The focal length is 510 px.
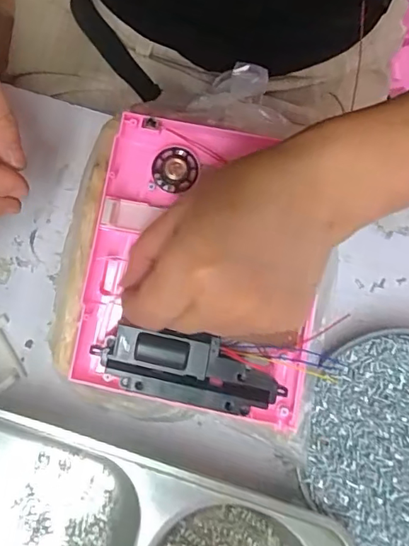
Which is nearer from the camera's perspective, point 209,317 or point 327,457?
point 209,317

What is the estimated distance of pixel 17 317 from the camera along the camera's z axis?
13.21 inches

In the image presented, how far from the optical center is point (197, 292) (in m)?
0.232

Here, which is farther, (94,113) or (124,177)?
(94,113)

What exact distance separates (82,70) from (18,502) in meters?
0.314

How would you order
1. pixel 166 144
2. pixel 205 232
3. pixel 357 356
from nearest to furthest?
pixel 205 232
pixel 166 144
pixel 357 356

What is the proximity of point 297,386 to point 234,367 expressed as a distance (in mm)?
43

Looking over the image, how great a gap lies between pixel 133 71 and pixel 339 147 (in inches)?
9.05

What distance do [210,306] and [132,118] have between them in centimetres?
13.2

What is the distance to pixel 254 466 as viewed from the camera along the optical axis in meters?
0.354

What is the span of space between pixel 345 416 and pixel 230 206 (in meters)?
0.169

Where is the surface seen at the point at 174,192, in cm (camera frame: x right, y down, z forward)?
(-1.9, -5.1, 30.7)

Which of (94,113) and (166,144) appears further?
(94,113)

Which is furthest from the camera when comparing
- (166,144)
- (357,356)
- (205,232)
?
(357,356)

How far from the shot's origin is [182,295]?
9.24 inches

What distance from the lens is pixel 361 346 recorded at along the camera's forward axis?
341 mm

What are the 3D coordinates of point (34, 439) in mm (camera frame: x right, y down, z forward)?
(-109, 101, 332)

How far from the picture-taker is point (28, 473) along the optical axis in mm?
332

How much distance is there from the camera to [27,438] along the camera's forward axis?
1.089 ft

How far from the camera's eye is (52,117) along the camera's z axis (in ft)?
1.114

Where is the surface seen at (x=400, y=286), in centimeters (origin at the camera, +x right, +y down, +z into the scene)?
(12.6, 0.4, 36.5)

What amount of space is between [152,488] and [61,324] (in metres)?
0.105

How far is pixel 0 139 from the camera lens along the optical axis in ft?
0.782
